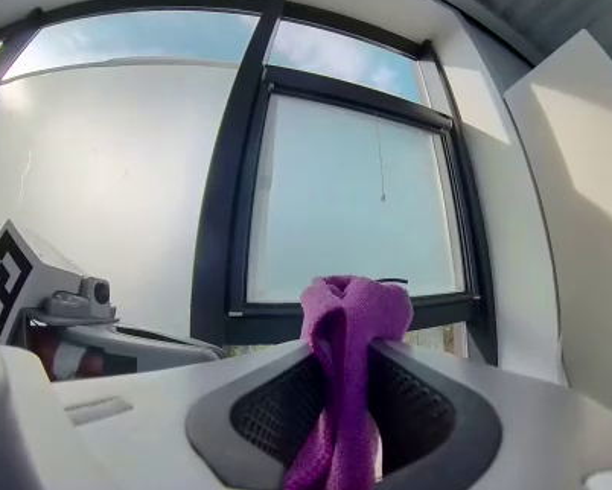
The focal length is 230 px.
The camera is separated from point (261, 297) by 64.4 centimetres.
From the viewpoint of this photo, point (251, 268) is 65.5 centimetres away.
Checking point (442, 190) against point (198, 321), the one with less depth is point (198, 321).
